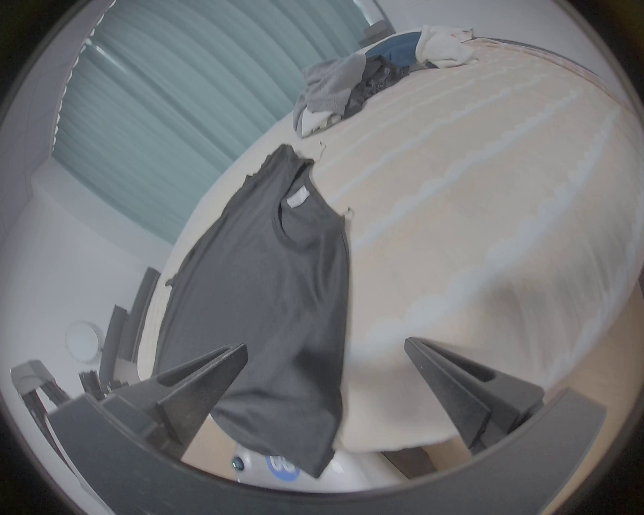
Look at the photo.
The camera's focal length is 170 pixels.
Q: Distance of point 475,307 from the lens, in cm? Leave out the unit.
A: 7.5
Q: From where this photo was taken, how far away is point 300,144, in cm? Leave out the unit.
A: 36.9
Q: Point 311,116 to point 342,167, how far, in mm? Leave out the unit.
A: 225
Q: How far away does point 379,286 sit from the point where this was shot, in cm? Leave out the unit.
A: 11.6
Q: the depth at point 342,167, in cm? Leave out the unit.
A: 21.4
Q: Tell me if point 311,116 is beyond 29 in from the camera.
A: no
